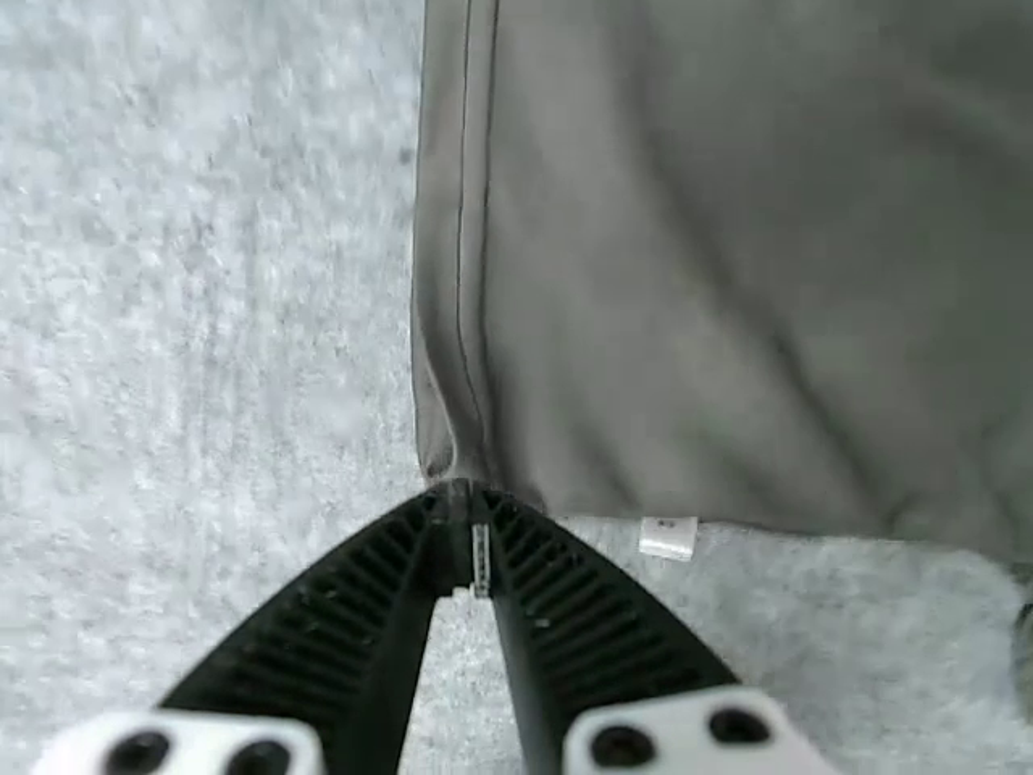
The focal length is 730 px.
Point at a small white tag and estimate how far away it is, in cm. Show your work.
Location: (665, 538)
Edges: (638, 539), (694, 539)
Size in the image = 694 − 638 = 56 px
True size ≈ 1.7 cm
Depth = focal length × true size / size in the image = 730 × 1.7 / 56 = 22.2 cm
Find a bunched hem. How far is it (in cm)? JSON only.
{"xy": [444, 460], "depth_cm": 21.0}
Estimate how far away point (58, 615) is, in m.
0.235
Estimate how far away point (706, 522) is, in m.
0.222
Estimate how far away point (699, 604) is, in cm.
23.2
